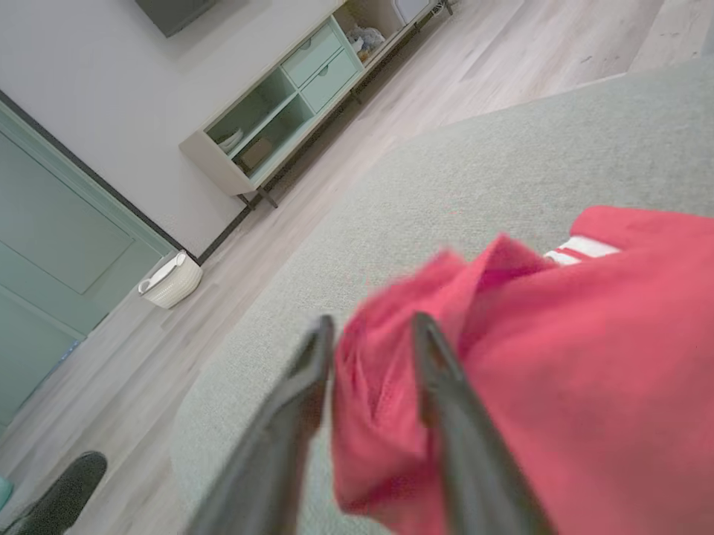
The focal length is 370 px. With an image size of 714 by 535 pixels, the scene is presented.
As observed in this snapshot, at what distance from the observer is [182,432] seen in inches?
13.62

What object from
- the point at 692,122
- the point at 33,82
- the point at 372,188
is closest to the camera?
the point at 692,122

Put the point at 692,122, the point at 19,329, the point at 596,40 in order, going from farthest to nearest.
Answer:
the point at 19,329, the point at 596,40, the point at 692,122

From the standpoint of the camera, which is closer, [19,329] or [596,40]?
[596,40]

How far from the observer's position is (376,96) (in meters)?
2.315

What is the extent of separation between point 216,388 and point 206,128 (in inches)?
75.92

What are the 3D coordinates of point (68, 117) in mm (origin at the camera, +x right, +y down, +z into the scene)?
(-1368, -710, 1790)

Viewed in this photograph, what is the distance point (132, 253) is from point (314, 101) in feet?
4.977

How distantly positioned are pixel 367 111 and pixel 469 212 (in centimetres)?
212.9

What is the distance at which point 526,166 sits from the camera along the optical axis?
10.26 inches

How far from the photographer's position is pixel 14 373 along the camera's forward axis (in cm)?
219.7

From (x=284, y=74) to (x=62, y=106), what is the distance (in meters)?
1.052

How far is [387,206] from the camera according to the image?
36.4 cm

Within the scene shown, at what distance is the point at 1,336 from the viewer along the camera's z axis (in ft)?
7.015

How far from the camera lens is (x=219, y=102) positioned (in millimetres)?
2114

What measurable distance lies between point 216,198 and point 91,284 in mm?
997

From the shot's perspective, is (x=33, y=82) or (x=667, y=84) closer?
(x=667, y=84)

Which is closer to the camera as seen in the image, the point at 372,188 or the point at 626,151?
the point at 626,151

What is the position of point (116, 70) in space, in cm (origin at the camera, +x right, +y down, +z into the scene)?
(-116.2, -95.4, 184.4)

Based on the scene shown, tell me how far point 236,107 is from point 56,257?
139.8 cm

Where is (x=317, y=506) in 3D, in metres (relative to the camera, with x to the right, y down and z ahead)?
(-0.021, 0.130, 0.189)

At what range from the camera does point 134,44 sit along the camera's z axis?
6.104 ft

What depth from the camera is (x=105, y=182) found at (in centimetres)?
192.2
